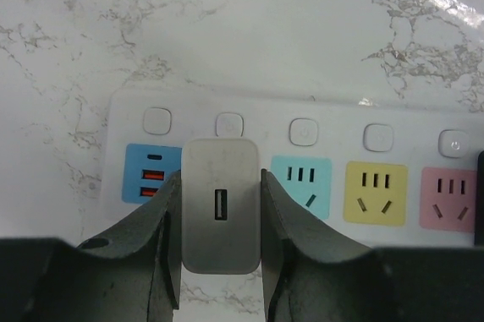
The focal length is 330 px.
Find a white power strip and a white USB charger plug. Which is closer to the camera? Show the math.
White power strip: pixel (257, 108), depth ≈ 21.9 cm
White USB charger plug: pixel (222, 226), depth ≈ 12.7 cm
Comparison: 12.7 < 21.9
Closer: white USB charger plug
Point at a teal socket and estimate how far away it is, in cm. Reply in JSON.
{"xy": [304, 180], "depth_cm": 21.5}
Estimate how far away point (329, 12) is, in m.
0.22
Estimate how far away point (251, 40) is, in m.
0.22
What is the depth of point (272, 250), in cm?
10.6
